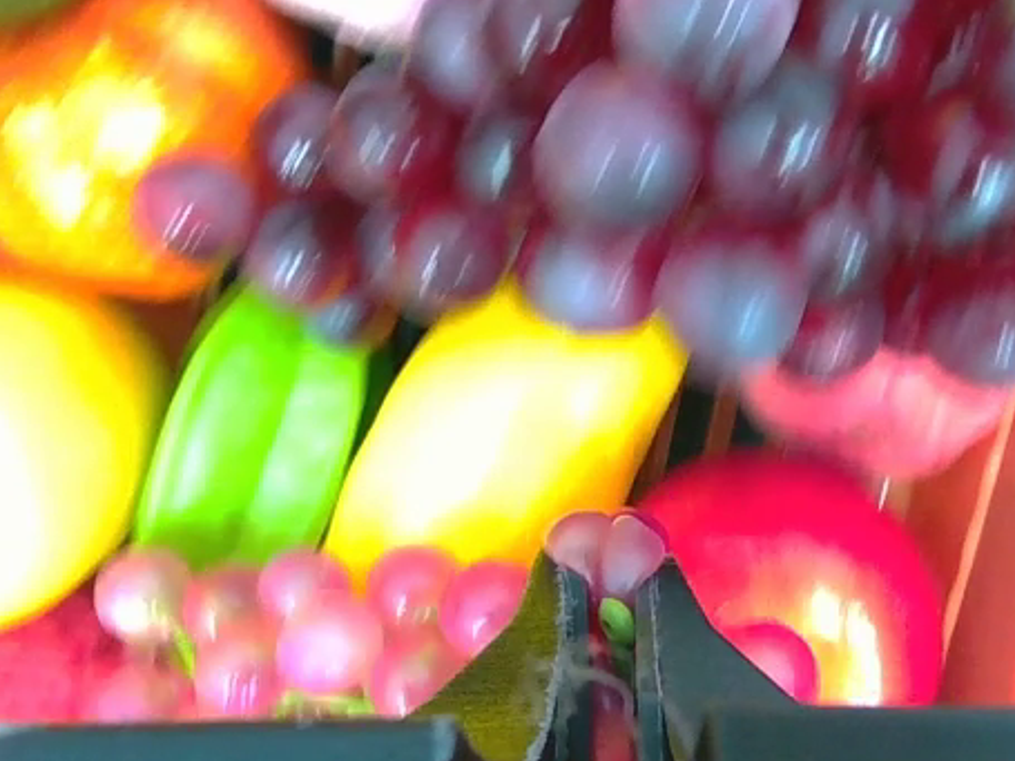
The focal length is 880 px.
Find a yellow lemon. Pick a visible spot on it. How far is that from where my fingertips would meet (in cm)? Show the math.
Where the fingertips would meet: pixel (616, 576), depth ≈ 14.9 cm
Yellow lemon: pixel (41, 384), depth ≈ 16.9 cm
Forward = object depth − fingertip depth = 16.9 − 14.9 = 2.0 cm
Right of the fingertips ≈ -11.3 cm
Down from the fingertips ≈ -3.5 cm
Total distance = √(forward² + right² + down²) = √(2.0² + (-11.3)² + (-3.5)²) = 12.0 cm
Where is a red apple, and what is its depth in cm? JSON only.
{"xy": [784, 541], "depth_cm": 17.2}
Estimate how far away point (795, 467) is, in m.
0.18
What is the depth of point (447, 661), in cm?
15.2
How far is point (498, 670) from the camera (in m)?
0.09
